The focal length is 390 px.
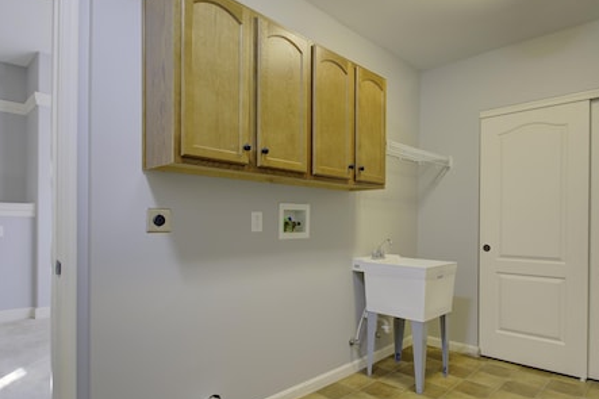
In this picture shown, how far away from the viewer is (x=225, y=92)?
5.77ft

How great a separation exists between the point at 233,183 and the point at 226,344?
2.84 ft

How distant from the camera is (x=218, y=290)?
2042 mm

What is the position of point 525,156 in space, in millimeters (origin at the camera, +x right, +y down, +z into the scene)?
(1771, -332, 3010)

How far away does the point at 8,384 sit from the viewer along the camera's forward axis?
2.68 m

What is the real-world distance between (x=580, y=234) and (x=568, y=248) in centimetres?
12

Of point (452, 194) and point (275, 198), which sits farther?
point (452, 194)

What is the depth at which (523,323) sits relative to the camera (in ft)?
9.58

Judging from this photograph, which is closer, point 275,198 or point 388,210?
point 275,198

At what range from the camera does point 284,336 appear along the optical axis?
2363 millimetres

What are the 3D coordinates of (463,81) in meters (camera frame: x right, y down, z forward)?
(1.43, -1.01, 3.42)

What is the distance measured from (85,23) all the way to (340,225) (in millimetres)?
1848

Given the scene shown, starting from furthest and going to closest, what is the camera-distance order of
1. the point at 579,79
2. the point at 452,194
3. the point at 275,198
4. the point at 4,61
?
1. the point at 4,61
2. the point at 452,194
3. the point at 579,79
4. the point at 275,198

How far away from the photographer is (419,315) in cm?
243

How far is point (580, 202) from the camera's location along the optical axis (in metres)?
2.72

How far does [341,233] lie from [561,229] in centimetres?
163

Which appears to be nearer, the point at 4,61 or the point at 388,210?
the point at 388,210

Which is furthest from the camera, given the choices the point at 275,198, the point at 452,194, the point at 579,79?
the point at 452,194

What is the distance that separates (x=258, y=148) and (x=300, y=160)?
0.29 meters

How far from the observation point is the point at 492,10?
2653 mm

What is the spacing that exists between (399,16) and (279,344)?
2.35m

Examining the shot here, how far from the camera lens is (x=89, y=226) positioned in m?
1.64

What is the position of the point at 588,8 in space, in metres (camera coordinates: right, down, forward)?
(1.92, -1.25, 2.60)
